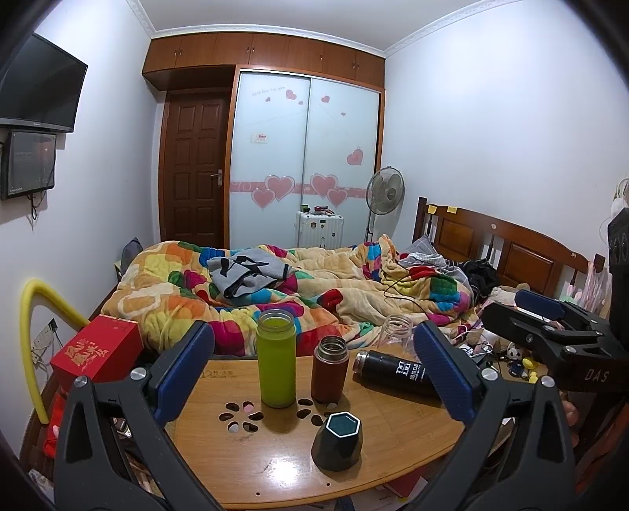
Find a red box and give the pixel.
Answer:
(96, 348)

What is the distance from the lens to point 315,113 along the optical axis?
2.11 meters

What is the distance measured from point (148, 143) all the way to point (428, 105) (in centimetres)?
290.6

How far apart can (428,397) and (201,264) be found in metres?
1.11

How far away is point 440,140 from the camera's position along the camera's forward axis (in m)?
1.55

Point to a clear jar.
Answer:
(397, 328)

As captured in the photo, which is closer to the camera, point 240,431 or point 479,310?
point 240,431

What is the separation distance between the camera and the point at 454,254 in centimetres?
148.0

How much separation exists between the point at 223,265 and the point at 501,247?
1.50m

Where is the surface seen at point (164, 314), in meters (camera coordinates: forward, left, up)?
(0.592, 0.441, -0.178)

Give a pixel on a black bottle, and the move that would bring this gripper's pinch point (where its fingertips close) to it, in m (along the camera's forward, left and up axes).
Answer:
(397, 372), offset (0.275, -0.159, -0.192)

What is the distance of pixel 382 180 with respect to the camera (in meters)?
1.93

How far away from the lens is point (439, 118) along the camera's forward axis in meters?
1.52

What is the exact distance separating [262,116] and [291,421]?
235.7cm

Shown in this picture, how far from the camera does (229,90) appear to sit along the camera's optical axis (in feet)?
7.41

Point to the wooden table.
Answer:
(220,464)

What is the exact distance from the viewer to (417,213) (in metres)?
1.85

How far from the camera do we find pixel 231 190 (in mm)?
2166

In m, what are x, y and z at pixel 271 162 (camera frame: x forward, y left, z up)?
(2.183, 0.415, 0.873)

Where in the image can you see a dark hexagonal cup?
(337, 440)

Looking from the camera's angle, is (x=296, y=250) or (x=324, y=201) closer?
(x=296, y=250)

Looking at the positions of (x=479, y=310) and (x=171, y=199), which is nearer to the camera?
(x=479, y=310)

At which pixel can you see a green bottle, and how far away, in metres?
[276, 359], 0.335 metres
